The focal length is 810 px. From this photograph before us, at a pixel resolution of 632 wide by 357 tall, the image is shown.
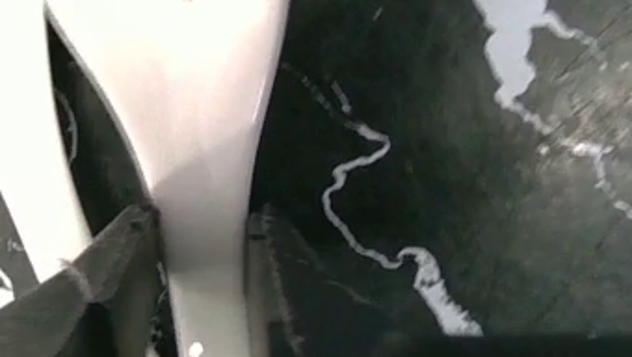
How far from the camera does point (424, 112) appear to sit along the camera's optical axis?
13.9 centimetres

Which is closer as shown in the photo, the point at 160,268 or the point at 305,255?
the point at 305,255

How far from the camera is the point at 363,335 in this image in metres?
0.09

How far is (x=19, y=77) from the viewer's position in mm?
137

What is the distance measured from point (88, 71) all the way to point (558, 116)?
7.9 centimetres

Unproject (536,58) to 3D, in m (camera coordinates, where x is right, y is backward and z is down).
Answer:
(0.035, -0.133, -0.020)

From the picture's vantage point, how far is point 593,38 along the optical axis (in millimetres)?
131

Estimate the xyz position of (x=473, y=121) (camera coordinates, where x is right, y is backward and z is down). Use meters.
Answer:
(0.026, -0.139, -0.010)

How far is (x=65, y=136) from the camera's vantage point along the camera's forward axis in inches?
5.86

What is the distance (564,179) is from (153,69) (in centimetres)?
7.2

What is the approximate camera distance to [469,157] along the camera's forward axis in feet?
0.46

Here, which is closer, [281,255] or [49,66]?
[281,255]

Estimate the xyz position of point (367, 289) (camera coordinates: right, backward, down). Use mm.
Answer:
(9, -154, 20)

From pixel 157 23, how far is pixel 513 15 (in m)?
0.06

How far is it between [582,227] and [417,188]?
1.12 inches

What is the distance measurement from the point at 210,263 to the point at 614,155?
2.81 inches

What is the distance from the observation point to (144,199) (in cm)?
15.0

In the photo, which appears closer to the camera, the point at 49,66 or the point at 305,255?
the point at 305,255

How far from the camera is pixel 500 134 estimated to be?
0.14 metres

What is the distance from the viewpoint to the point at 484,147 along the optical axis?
0.14 meters

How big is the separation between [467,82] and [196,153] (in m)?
0.05
